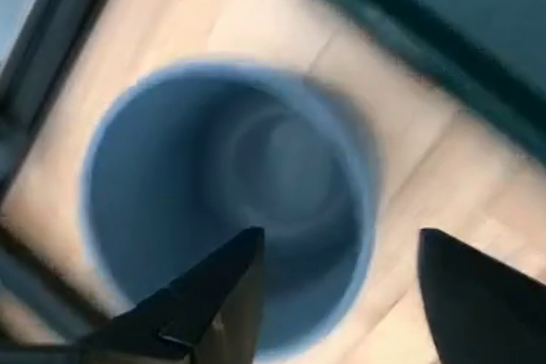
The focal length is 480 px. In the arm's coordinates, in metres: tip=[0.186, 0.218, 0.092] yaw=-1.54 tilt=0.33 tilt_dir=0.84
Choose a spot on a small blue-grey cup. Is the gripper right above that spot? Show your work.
Small blue-grey cup: at (232, 199)
Where the gripper would land: (366, 182)
Gap right in the picture: about -0.062 m
Gap up in the picture: about -0.010 m
Picture right, in the arm's axes = (cos(yaw), sin(yaw)) = (cos(-1.54), sin(-1.54)) = (0.031, -1.000)
Picture up, in the arm's axes = (-sin(yaw), cos(yaw)) = (1.000, 0.031)
Move = gap right * picture right + gap up * picture up = -0.062 * (0.031, -1.000) + (-0.010) * (1.000, 0.031) = (-0.012, 0.062) m
Goal = tip + move = (0.186, 0.218) + (-0.012, 0.062) = (0.174, 0.280) m
Length of the move = sqrt((-0.012)^2 + 0.062^2) = 0.063 m
Lined up (within 0.02 m)? 0.063 >= 0.02, so no
